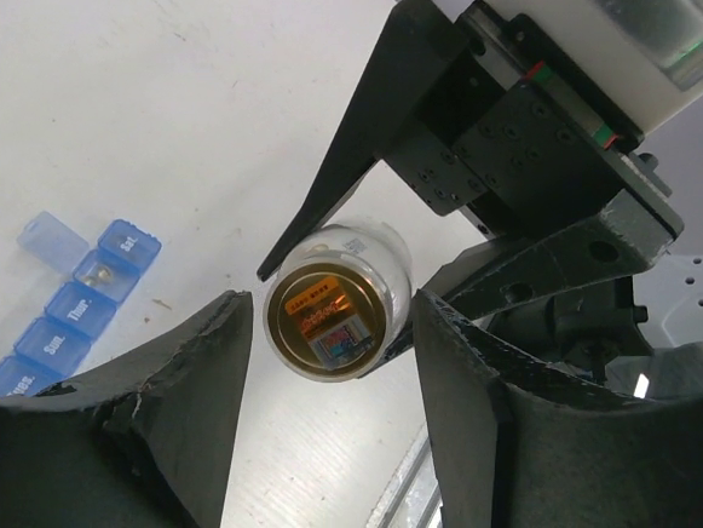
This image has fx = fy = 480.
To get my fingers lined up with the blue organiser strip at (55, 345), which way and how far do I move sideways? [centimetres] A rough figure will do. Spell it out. eighteen centimetres left
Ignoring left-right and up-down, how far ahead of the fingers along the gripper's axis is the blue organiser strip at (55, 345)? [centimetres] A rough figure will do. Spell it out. six centimetres
